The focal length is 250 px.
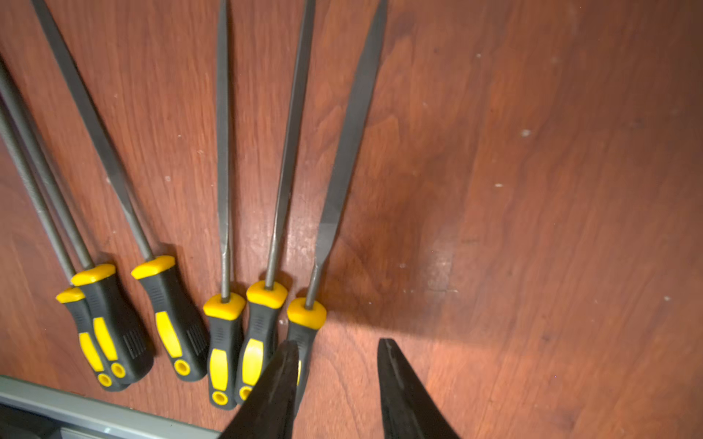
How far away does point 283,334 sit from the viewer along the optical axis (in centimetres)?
12.3

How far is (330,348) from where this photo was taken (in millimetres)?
121

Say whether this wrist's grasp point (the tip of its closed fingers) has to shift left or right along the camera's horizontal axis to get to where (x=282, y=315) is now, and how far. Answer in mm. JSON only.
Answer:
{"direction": "left", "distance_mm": 30}

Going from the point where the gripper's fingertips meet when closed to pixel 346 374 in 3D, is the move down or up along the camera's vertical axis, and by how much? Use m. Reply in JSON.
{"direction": "down", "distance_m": 0.023}

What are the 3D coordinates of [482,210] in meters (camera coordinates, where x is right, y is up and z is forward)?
(0.054, 0.002, 0.095)

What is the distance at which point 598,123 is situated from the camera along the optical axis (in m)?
0.083

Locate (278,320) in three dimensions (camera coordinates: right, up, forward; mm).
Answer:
(-31, -47, 120)

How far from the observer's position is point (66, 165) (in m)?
0.113

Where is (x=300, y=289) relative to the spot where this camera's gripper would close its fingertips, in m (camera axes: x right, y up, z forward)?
(-0.020, 0.019, 0.019)

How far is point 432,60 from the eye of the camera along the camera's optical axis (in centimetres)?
8.4

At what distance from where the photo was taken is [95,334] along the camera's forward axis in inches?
5.04

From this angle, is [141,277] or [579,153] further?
[141,277]

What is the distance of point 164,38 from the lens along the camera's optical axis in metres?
0.093

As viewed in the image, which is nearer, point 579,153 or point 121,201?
point 579,153

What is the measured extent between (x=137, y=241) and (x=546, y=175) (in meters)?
0.173

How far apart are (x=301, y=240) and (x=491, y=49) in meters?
0.095

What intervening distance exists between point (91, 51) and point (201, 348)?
13.0cm

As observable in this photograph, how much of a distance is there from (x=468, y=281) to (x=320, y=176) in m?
0.074

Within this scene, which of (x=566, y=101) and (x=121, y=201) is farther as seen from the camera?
(x=121, y=201)

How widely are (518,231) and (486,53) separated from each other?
0.200 ft

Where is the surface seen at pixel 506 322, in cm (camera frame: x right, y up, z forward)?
(7.0, -4.2, 10.6)

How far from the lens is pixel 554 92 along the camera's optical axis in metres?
0.082

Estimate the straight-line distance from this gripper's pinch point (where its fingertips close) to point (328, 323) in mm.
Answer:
24

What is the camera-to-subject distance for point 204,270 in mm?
119

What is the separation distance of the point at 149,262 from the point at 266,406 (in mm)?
88
